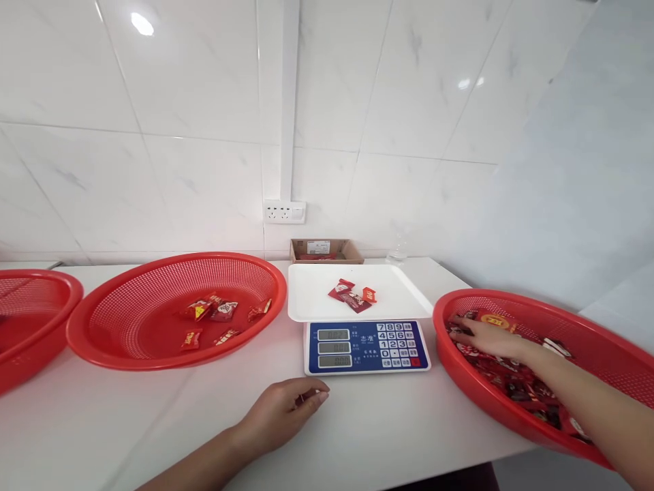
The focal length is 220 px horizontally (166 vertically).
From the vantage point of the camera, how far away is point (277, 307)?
391 millimetres

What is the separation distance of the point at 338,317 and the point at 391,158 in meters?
0.549

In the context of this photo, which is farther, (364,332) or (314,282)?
(314,282)

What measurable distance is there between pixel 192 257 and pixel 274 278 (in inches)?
7.29

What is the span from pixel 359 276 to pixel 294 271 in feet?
0.533

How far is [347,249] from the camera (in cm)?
74.4

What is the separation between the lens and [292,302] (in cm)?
42.5

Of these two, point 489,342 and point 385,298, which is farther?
point 385,298

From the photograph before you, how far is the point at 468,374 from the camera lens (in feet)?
1.039

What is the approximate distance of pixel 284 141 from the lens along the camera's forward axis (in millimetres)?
505

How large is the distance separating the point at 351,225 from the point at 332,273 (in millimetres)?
252

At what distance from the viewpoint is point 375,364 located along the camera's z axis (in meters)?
0.389

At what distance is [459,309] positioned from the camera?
50.4cm

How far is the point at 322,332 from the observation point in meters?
0.404

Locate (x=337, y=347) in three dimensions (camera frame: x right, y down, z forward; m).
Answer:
(0.018, 0.248, 0.393)

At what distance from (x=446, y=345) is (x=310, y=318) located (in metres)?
0.229

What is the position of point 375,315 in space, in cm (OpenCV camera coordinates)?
(9.4, 18.1, 42.0)

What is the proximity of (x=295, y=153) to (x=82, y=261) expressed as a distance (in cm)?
79.1

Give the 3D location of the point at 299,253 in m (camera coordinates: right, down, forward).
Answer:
(-0.093, 0.036, 0.729)

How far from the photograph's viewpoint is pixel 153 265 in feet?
1.403

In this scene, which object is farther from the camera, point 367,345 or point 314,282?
point 314,282
